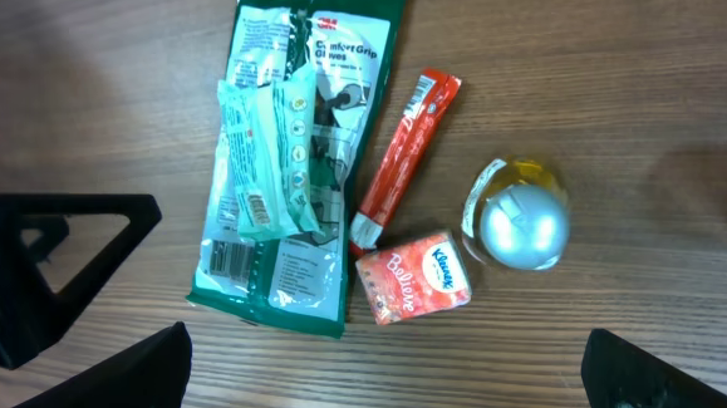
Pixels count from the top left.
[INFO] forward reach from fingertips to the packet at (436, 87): 235 mm.
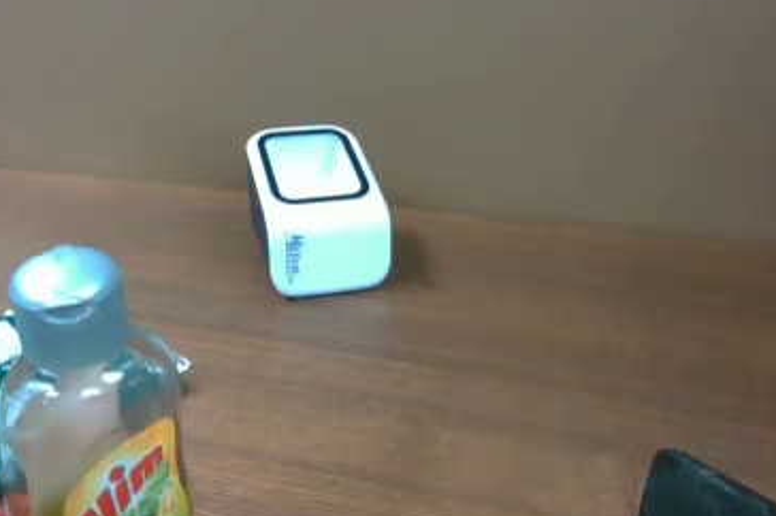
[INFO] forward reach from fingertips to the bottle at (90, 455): 83 mm.
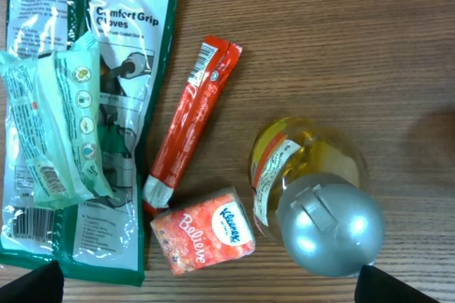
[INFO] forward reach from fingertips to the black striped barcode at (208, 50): 180 mm.
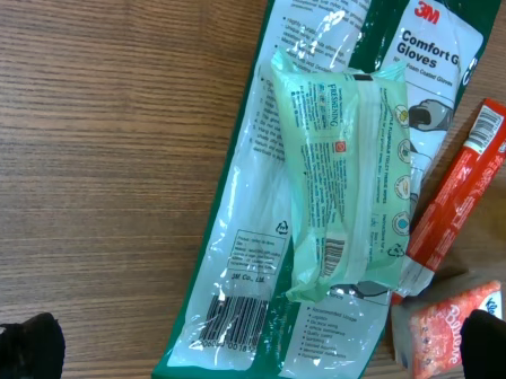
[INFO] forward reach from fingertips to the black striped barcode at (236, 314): 87 mm.
